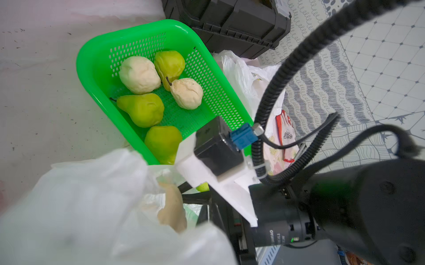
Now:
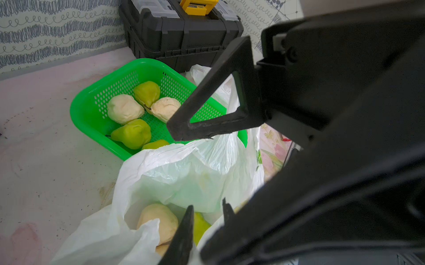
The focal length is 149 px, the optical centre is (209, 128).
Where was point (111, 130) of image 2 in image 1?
[118, 94]
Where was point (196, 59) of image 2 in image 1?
[229, 44]
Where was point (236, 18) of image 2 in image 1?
[287, 15]
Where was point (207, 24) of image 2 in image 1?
[259, 9]
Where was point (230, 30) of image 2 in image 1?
[278, 26]
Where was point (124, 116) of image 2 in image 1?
[139, 85]
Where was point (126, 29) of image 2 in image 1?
out of view
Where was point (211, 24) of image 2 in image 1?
[263, 11]
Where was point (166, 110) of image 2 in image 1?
[187, 95]
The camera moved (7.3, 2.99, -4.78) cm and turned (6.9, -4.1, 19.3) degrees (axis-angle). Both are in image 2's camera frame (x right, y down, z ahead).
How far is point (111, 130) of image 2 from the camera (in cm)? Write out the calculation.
Match in image 1: (118, 94)
Lens distortion: small
With the camera's turn undone = (118, 94) rotated by (-6.9, 4.1, -19.3) degrees = (130, 142)
Disparity in x = 130 - 111 = 19 px
Pixels from centre = 130 - 209 = -79 px
Depth = (focal length × move right - pixels from centre × move ahead) / disparity = (149 × 7.3 - (-79) × (-4.78)) / 19 = (1087.7 - 377.62) / 19 = 710.08 / 19 = 37.4 cm
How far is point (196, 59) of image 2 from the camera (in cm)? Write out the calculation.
Match in image 1: (229, 44)
Lens distortion: small, but non-square pixels can throw off triangulation
Estimated depth ≈ 55.2 cm
